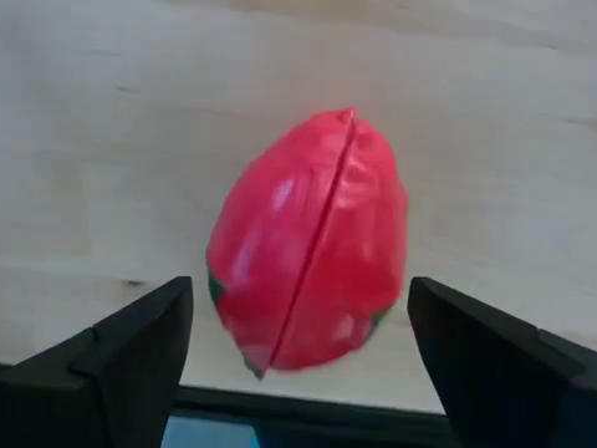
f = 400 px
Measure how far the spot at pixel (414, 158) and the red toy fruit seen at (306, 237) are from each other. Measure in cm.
5.2 cm

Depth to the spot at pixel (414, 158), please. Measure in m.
0.118 m

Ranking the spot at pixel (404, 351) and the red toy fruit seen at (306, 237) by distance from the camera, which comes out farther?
the spot at pixel (404, 351)

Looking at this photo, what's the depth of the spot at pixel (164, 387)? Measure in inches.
3.3 in

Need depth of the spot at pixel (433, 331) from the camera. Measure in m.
0.096 m

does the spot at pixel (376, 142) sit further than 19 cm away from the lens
no

